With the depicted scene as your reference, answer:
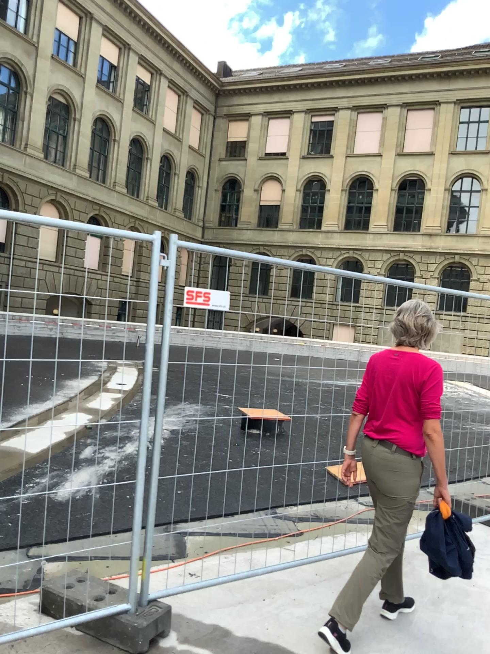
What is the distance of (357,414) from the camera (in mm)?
3035

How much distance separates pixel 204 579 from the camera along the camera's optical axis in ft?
10.4

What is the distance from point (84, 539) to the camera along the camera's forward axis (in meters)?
3.54

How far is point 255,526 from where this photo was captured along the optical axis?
4164 millimetres

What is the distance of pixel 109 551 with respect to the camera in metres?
3.47

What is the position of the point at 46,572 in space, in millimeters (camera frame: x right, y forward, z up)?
(-1072, 2896, -1323)

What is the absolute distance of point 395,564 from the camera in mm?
2840

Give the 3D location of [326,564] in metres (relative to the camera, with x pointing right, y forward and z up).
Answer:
(0.52, 3.52, -1.56)

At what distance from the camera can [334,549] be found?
379 cm

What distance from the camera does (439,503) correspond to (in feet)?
8.84

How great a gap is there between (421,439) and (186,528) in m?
2.01

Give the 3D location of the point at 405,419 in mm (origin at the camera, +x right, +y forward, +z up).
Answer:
(816, 2762, -479)

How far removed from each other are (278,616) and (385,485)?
95 centimetres

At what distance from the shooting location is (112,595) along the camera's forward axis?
276 centimetres
